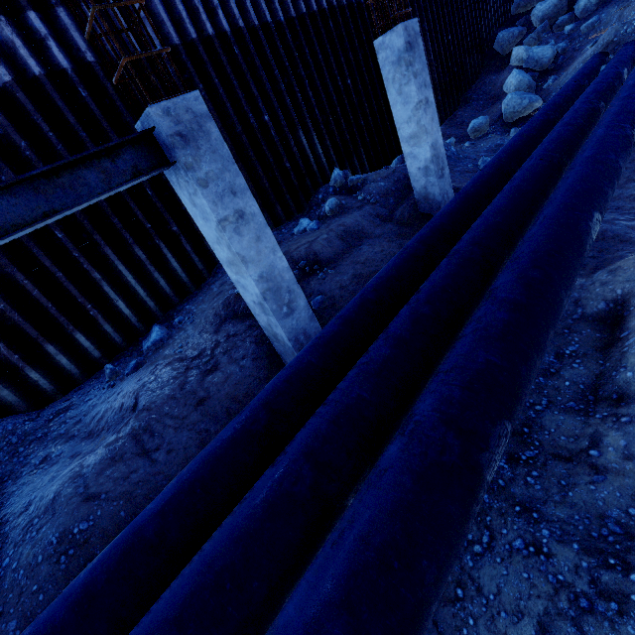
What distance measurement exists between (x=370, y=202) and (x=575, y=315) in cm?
532

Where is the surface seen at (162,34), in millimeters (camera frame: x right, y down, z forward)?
(-3496, -6378, 7148)

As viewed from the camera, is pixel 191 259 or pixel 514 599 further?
pixel 191 259

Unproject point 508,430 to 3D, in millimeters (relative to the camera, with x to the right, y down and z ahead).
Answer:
(1382, 815, 2297)

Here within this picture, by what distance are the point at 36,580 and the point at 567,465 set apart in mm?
6226

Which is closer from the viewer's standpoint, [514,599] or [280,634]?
[280,634]

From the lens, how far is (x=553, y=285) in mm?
3021

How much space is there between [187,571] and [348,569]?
1.17 m

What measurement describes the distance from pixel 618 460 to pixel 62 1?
1113 cm

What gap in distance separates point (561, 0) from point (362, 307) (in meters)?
22.8

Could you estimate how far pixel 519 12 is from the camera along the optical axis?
1850 centimetres

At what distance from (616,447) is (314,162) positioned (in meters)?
9.90

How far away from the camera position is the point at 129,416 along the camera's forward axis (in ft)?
17.6

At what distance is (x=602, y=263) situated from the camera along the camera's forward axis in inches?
229

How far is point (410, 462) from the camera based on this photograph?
2070 millimetres

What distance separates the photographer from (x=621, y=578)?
8.11 ft

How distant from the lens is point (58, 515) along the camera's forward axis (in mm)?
4195

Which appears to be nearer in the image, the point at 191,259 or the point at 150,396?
the point at 150,396

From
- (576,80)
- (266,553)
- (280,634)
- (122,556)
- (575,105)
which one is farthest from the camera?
(576,80)

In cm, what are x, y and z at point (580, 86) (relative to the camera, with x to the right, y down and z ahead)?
(758, -664, 913)

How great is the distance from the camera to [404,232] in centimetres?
748

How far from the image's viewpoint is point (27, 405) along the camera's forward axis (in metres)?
6.17

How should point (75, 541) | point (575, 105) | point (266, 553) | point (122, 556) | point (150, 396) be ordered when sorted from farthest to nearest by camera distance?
point (575, 105)
point (150, 396)
point (75, 541)
point (122, 556)
point (266, 553)
